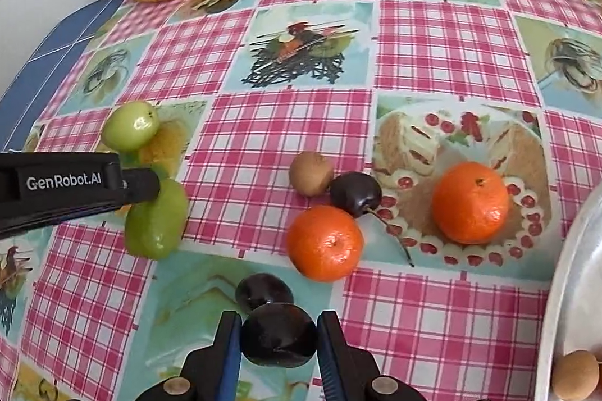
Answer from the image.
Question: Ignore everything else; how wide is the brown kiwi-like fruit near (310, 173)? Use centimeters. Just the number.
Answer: 2.4

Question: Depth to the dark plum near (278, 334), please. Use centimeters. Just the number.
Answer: 11.0

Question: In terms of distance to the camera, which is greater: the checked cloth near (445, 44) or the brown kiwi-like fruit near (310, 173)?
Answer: checked cloth

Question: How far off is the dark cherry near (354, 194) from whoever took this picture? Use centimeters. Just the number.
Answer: 16.8

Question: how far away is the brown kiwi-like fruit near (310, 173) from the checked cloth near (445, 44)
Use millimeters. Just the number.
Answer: 162

